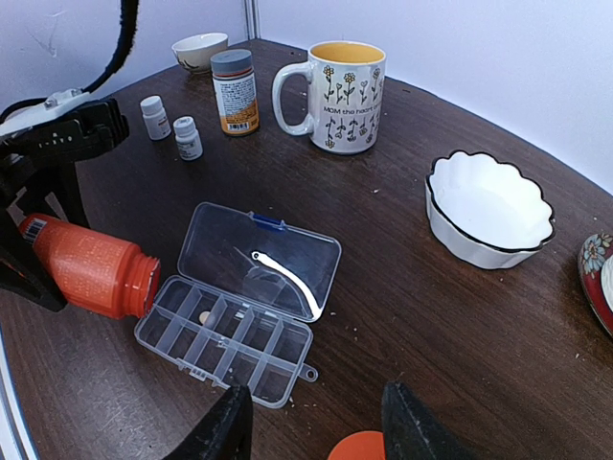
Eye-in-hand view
Q: If the small white bottle at (154, 114) and the flowered mug were packed in a box in reverse order from how the photo shows them, which side would the flowered mug be on, right or left?
A: left
Q: If the flowered mug were slid straight toward the small white bottle at (154, 114), would it move left or right across the image?
A: left
Q: A puck slides from the white scalloped bowl at (490, 215) horizontally toward the right border of the image. Will it go over the image's central vertical line?
A: no
